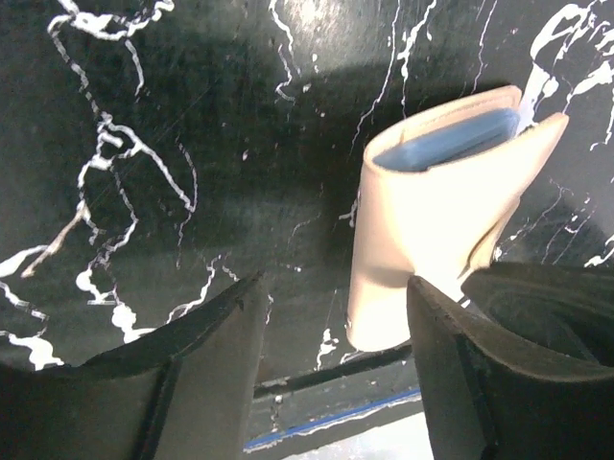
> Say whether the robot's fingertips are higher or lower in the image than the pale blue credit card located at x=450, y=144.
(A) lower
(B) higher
A
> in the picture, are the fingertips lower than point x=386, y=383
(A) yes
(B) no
B
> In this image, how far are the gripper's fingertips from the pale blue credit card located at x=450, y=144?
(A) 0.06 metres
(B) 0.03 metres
A
